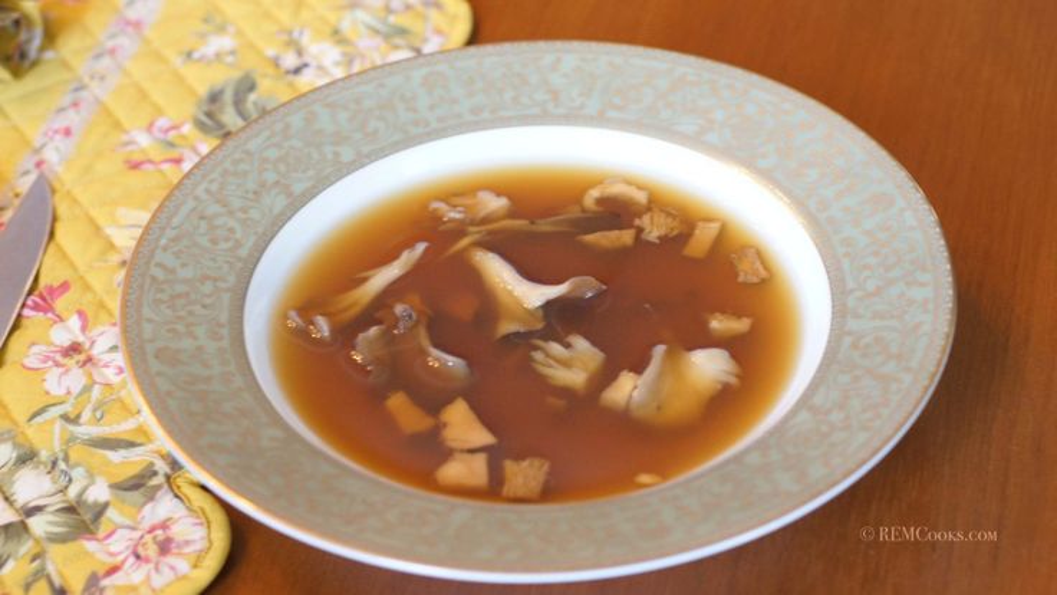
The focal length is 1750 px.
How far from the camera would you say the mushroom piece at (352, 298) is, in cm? 51.5
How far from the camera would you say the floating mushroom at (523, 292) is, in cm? 51.0
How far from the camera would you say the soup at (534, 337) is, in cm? 49.7
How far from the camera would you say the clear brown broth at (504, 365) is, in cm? 48.9
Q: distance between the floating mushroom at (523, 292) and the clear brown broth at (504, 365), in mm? 30
